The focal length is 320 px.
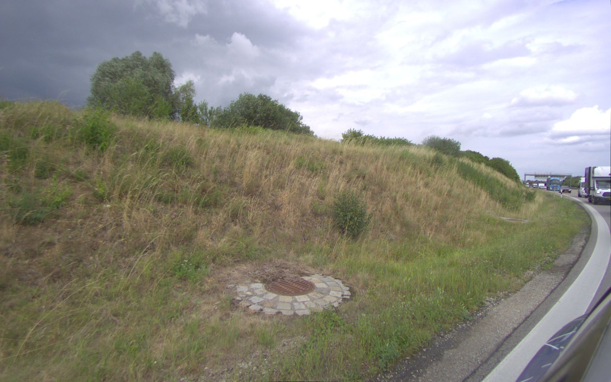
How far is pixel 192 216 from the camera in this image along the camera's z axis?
6252 millimetres

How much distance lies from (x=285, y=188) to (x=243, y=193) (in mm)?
1164

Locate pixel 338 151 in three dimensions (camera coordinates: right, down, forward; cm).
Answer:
(152, -141, 1304)

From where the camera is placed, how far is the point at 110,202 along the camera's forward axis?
5582 millimetres

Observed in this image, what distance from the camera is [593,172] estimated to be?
2754cm

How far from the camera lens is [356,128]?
43.3 meters

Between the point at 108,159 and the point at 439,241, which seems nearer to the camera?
the point at 108,159

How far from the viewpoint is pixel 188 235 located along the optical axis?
18.7ft

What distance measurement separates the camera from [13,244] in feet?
14.2

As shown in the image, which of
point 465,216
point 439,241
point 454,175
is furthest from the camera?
point 454,175

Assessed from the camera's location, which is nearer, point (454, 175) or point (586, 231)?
point (586, 231)

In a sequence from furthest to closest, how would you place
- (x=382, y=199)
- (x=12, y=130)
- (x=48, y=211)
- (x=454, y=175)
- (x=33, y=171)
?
(x=454, y=175), (x=382, y=199), (x=12, y=130), (x=33, y=171), (x=48, y=211)

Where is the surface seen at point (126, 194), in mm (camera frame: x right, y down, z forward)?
(-3229, 134, 5845)

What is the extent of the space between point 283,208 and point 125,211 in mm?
3543

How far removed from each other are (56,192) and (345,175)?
861 centimetres

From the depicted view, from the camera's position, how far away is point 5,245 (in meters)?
4.28

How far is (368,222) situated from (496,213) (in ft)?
33.5

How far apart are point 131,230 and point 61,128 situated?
129 inches

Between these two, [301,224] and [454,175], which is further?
[454,175]

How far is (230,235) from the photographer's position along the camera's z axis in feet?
20.0

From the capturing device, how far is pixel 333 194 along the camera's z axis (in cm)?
839

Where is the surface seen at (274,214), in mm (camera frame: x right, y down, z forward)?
(-619, 591, 7141)

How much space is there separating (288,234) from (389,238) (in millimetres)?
2865
